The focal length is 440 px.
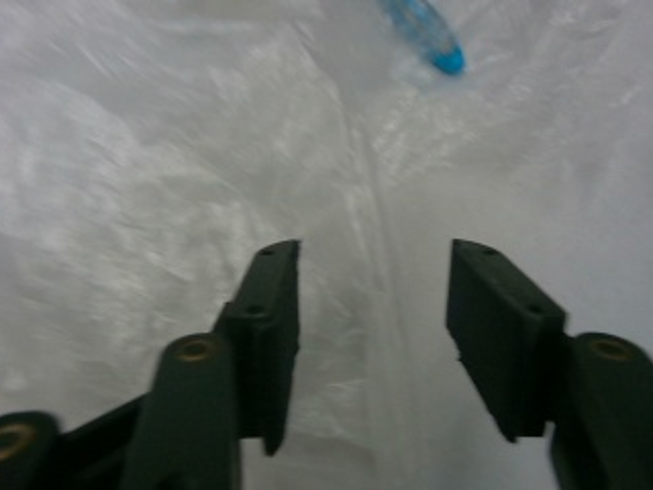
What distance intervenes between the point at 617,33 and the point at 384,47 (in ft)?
0.316

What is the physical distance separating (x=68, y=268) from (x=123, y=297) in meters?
0.020

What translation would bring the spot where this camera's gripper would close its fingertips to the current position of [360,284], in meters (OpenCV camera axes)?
(-0.003, 0.006, 0.026)

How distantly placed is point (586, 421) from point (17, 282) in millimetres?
151

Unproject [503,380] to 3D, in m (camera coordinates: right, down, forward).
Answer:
(0.031, 0.024, 0.077)

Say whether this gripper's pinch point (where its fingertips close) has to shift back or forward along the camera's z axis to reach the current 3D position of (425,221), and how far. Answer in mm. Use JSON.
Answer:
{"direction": "forward", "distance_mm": 33}

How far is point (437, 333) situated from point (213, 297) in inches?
2.72

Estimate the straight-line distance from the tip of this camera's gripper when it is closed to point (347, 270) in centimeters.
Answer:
2.8

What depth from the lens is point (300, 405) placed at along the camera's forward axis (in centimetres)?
12.5

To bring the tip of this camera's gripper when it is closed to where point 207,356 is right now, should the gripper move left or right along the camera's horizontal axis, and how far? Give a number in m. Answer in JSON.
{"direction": "left", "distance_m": 0.031}

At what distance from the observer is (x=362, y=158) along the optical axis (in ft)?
0.500

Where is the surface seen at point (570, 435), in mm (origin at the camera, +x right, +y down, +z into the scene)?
(36, 28, 64)

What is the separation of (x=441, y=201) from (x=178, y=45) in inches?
4.47

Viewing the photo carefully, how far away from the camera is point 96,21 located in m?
0.169

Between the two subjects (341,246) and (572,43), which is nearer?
(341,246)

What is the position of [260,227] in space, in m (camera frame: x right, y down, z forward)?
(-0.021, -0.006, 0.143)

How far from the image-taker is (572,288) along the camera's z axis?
13.9cm

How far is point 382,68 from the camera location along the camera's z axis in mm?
166

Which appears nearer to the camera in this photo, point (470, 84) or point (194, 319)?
point (194, 319)

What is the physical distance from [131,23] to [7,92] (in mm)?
51

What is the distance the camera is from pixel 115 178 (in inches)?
5.81

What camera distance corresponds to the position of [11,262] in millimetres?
137

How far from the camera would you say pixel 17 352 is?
0.129 meters

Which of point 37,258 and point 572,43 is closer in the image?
point 37,258

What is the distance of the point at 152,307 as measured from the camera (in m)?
0.134
